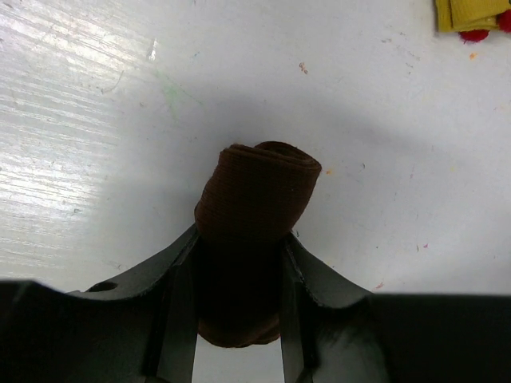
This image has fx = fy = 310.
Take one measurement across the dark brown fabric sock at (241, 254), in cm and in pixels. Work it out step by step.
True size ≈ 9.3 cm
Edges: (218, 345), (270, 142)
Size in pixels = √((270 - 218)² + (345 - 142)²) = 210 px
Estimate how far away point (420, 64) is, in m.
0.17
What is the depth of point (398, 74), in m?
0.17
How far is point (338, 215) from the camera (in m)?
0.18
